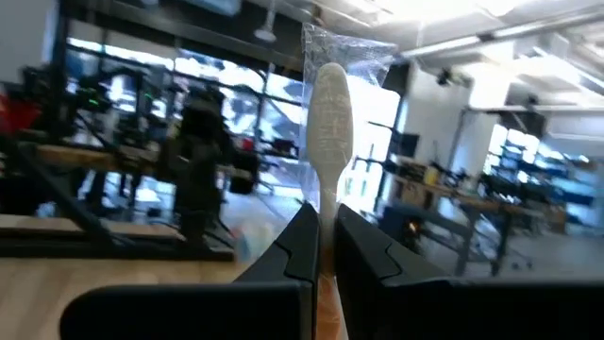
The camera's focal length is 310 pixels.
depth of the wrapped toothbrush at (329, 112)
(Unit: m) A rough figure will do.
Answer:
0.1 metres.
From the camera, how far is the point at (502, 24)? (Unit: m) A rough figure will do.
Answer:
3.3 metres.
Measure the straight-line distance from the point at (65, 122) to the wrapped toothbrush at (329, 112). (Unit: m) A rough figure will do.
Answer:
1.9 metres.
Which of the point at (58, 166) or the point at (456, 28) is the shorter distance from the camera?
Answer:
The point at (58, 166).
Depth reading at the point at (65, 122)? (Unit: m) A rough figure will do.
Answer:
1.5 metres.
What is the distance between the point at (502, 24) and the point at (496, 104), measured point to point? (Unit: m) A rough figure will do.
Answer:
1.5 metres.
Give me the range from the camera to the point at (496, 104). (Unit: m) A rough figure will do.
Answer:
4.4 metres.
